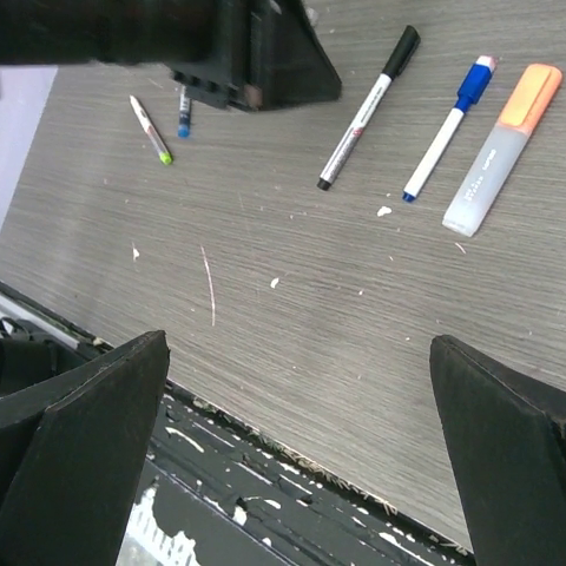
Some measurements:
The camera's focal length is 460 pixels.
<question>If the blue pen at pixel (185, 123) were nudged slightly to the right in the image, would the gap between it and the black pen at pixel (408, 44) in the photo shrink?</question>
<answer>Yes</answer>
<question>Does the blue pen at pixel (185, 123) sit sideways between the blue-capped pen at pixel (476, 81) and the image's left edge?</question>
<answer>Yes</answer>
